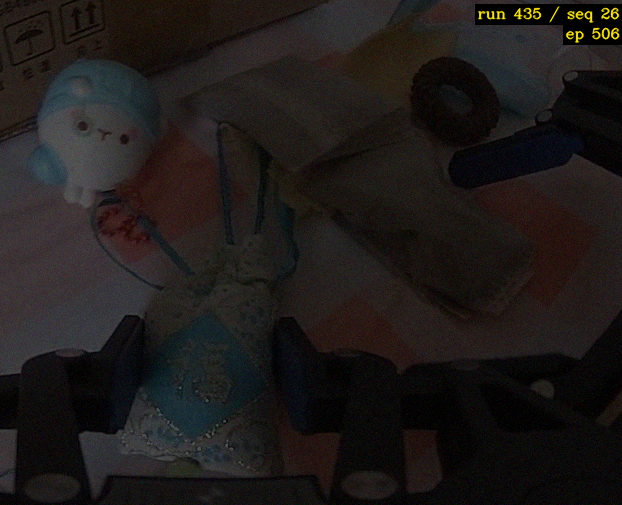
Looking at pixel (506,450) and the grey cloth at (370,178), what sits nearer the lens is pixel (506,450).
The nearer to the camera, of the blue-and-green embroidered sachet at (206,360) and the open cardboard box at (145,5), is the blue-and-green embroidered sachet.
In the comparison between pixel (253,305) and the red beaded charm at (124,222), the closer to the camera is pixel (253,305).
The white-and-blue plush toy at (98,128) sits 16.8 centimeters from the camera.
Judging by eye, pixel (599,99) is 19.6 centimeters from the camera.
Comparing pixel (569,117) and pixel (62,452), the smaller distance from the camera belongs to pixel (62,452).
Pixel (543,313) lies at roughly 19.5 centimeters from the camera.
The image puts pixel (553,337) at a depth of 18.9 centimeters.
